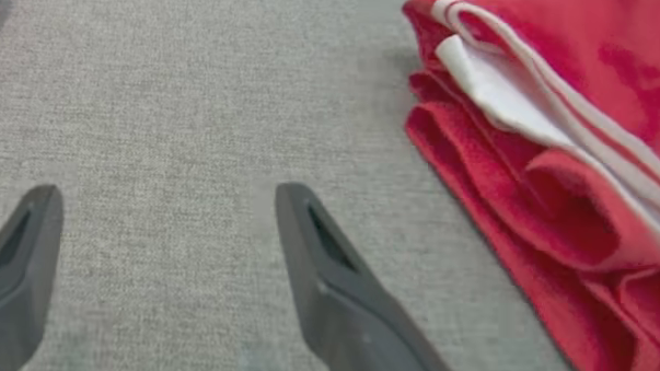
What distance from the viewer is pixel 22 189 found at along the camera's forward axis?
0.474 ft

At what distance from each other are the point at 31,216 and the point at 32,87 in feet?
0.355

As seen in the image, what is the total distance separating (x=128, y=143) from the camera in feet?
0.545

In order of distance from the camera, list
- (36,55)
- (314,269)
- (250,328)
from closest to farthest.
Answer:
1. (314,269)
2. (250,328)
3. (36,55)

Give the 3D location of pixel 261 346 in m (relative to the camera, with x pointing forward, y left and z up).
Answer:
(0.141, 0.018, -0.040)

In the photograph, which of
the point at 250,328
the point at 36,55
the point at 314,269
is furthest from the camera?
the point at 36,55

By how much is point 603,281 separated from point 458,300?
1.59 inches

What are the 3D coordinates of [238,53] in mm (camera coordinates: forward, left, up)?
(211, 35, 52)

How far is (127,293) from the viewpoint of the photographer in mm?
137

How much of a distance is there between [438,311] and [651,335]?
52 millimetres

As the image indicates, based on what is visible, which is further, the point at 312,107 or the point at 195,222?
the point at 312,107

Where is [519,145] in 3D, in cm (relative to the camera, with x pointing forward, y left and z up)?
(18.4, -5.5, 1.3)

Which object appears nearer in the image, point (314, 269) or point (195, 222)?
point (314, 269)

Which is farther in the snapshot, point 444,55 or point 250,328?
point 444,55

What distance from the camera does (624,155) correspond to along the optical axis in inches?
6.75

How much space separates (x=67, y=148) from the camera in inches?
6.23

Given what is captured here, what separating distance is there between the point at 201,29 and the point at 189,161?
7.4cm

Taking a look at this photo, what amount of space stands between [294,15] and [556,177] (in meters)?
0.123

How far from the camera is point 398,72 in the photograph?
0.226 metres

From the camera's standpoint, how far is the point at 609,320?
0.174 m

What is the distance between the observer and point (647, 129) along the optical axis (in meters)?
0.185

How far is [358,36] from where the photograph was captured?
0.237 meters

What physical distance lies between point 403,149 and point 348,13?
0.084 metres
